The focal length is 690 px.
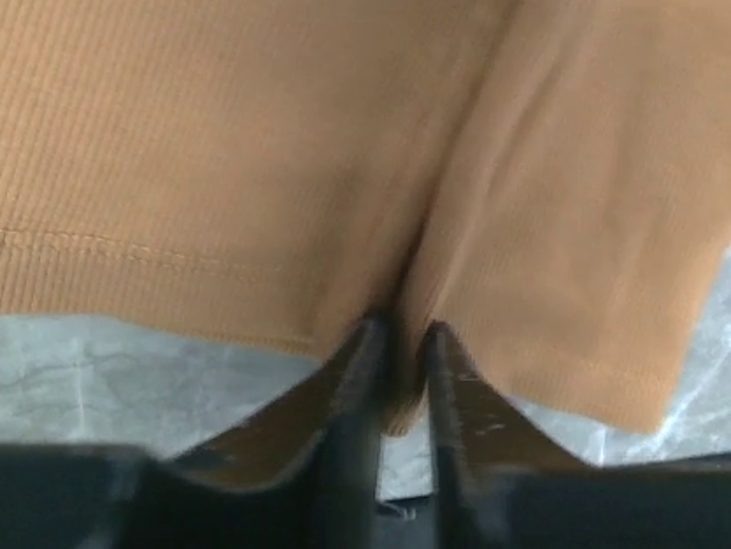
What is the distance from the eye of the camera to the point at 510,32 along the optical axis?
13.3 cm

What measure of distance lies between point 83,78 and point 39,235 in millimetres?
31

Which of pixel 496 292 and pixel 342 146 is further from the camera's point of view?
pixel 496 292

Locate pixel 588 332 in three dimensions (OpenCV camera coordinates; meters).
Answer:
(0.058, 0.015, 0.173)

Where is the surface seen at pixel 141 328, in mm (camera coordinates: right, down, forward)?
(-49, 12, 156)

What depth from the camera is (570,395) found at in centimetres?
18.1

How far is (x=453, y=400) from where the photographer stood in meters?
0.096

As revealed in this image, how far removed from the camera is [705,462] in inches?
9.23

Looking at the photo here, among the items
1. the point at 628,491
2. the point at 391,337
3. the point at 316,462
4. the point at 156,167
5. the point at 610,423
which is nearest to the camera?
the point at 628,491

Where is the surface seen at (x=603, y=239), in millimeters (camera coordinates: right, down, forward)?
(58, -9, 163)

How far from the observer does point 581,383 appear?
0.179m

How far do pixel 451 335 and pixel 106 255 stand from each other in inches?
2.70

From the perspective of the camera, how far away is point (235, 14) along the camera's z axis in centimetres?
12.5

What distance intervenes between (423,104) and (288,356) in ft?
0.227

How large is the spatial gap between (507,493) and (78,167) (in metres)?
0.117

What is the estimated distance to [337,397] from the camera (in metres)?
0.099

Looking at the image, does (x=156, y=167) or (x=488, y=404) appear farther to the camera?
(x=156, y=167)

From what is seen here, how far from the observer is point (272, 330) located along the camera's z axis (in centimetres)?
15.7

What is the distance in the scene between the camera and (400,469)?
197 mm

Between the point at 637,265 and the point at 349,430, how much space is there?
0.105 meters

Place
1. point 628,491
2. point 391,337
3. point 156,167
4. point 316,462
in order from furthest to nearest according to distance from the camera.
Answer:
point 391,337, point 156,167, point 316,462, point 628,491

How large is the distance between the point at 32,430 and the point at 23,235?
0.053 metres

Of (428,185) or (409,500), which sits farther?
(409,500)
